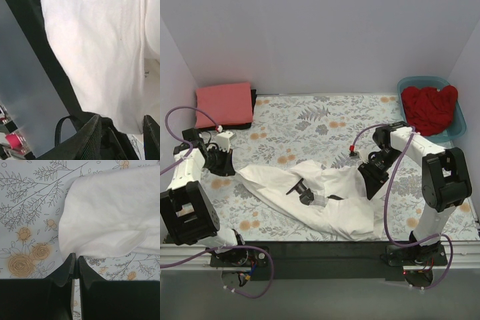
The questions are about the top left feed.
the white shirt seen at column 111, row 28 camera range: 17.5 centimetres.
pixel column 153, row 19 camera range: 13.7 centimetres.
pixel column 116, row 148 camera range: 33.8 centimetres.
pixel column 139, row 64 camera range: 15.4 centimetres.
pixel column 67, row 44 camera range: 23.0 centimetres.
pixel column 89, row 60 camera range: 21.5 centimetres.
